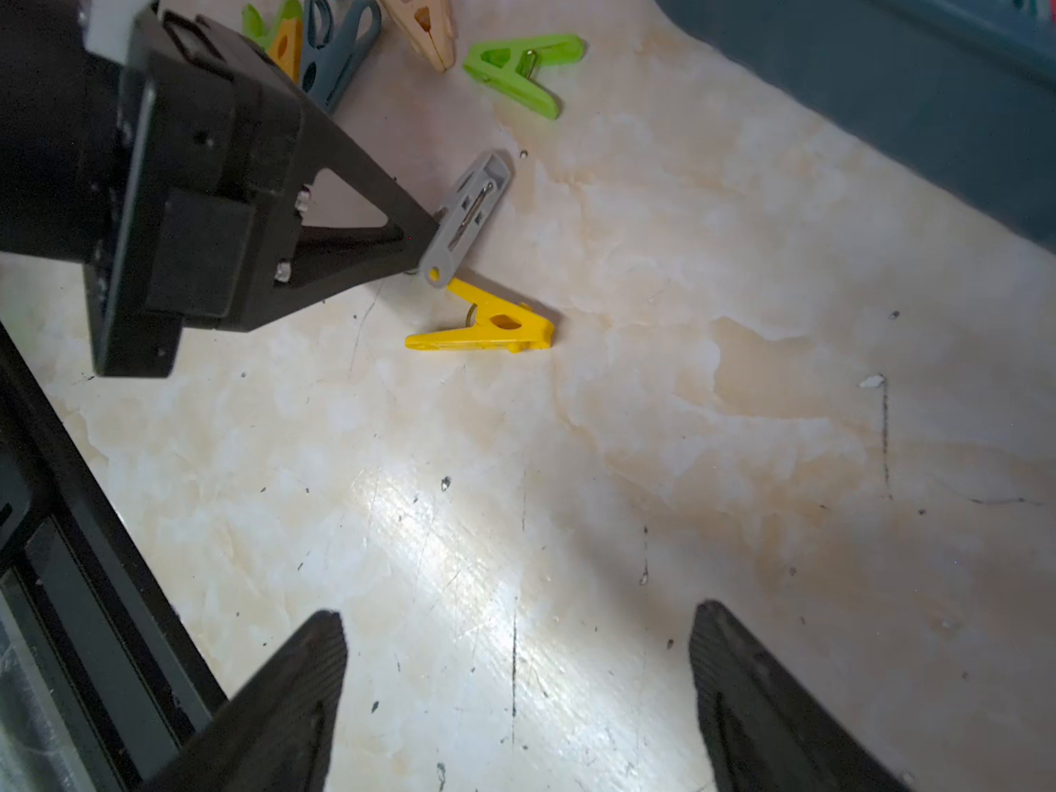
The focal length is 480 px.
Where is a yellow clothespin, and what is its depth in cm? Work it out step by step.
Location: (503, 328)
Edges: (479, 349), (481, 290)
Apparent size = √((481 − 479)² + (349 − 290)²) = 59 px
True size ≈ 2.1 cm
Depth = focal length × true size / apparent size = 480 × 2.1 / 59 = 17.1 cm
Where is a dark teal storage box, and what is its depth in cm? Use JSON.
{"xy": [1052, 133], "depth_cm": 10.7}
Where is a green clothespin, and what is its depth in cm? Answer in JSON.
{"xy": [503, 62], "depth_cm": 20.2}
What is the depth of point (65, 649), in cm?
21.2
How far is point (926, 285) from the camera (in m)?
0.15
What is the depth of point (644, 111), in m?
0.18
